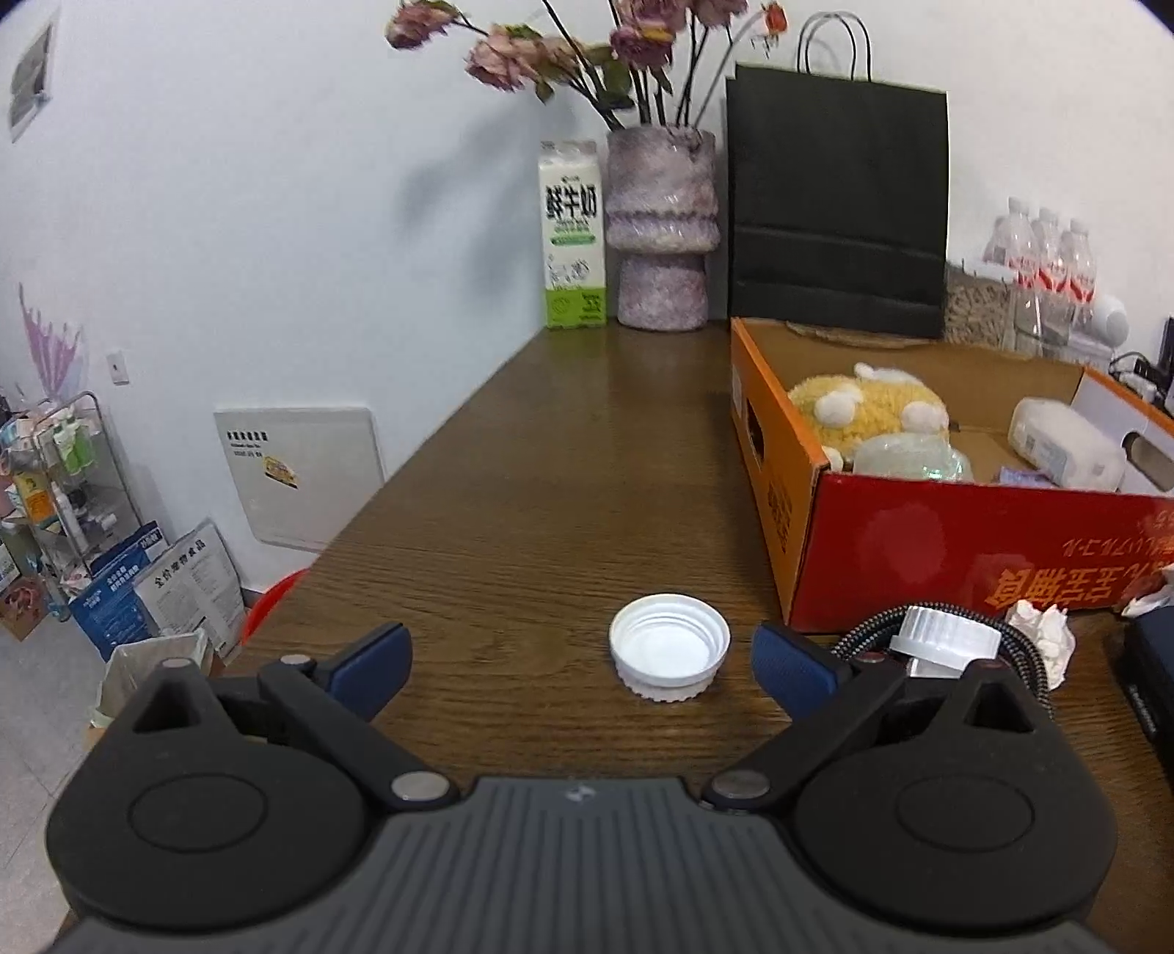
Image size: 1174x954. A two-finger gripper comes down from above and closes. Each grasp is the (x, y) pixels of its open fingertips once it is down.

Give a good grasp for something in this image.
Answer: [[656, 588], [674, 748]]

